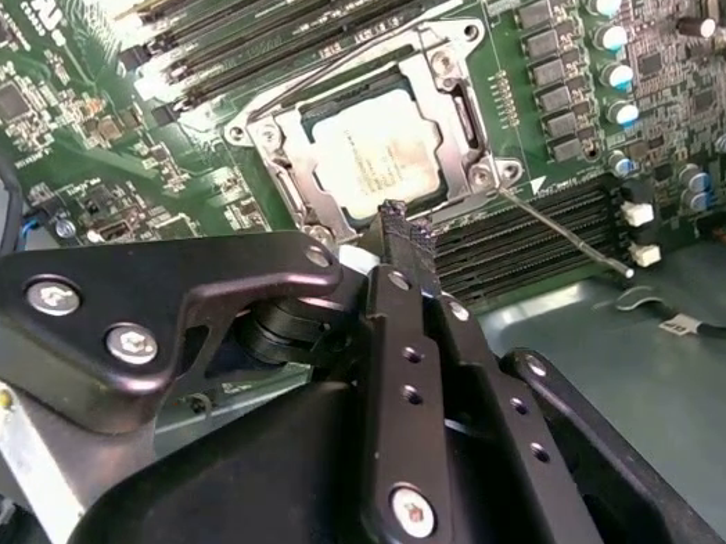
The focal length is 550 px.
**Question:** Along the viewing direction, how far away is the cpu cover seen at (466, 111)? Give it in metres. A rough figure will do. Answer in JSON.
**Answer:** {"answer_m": 0.21}

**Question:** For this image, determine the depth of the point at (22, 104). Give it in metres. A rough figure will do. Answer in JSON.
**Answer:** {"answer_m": 0.21}

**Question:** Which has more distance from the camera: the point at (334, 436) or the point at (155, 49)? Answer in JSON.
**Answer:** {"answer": "point at (155, 49)"}

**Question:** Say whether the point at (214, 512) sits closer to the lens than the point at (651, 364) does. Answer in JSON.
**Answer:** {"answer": true}

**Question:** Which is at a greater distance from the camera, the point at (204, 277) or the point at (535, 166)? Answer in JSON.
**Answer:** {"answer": "point at (535, 166)"}

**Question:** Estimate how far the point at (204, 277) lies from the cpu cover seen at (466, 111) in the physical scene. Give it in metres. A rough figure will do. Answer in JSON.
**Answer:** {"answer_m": 0.15}

